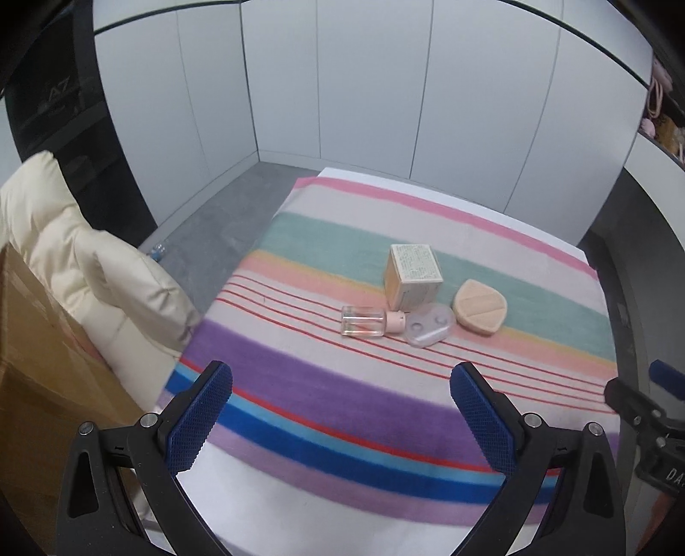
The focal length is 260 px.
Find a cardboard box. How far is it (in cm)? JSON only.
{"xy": [412, 279], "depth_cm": 23.4}
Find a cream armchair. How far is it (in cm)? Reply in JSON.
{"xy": [136, 315], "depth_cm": 25.6}
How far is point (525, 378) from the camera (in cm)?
22.2
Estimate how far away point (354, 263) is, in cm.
31.2
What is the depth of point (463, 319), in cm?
25.3
